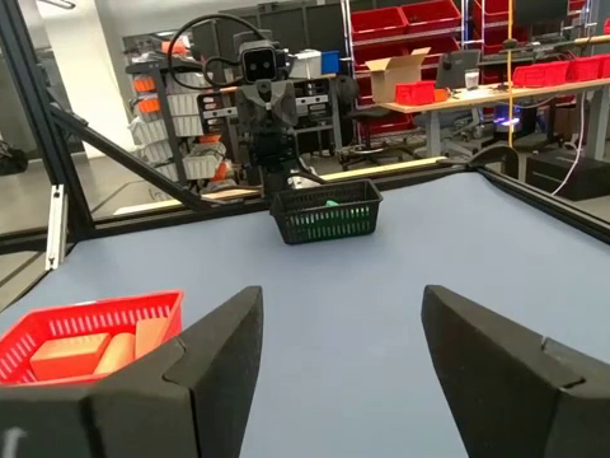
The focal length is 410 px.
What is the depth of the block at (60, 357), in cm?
34.9
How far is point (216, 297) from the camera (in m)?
0.46
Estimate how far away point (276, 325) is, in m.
0.40
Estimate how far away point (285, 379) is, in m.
0.33
